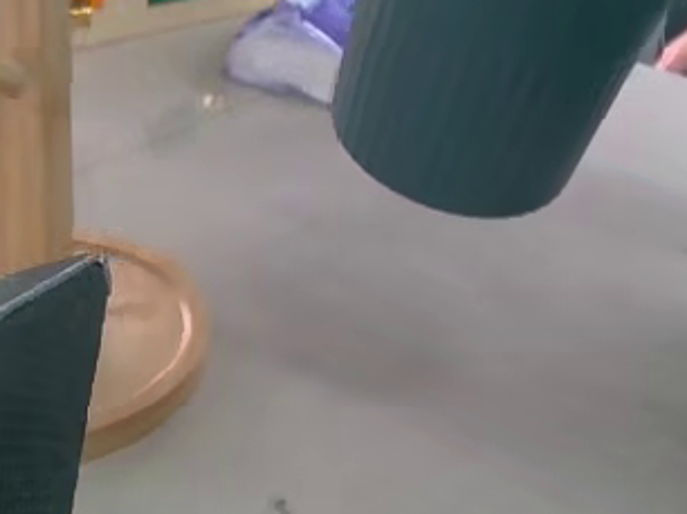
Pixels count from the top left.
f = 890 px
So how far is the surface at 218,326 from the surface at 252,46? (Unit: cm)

26.3 centimeters

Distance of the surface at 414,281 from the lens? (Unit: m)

0.405 meters

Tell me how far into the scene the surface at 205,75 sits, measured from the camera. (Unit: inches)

23.2 inches

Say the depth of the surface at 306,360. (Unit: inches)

13.7 inches

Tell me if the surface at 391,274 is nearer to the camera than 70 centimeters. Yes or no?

yes

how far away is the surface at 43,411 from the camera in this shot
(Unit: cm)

8.1 centimeters

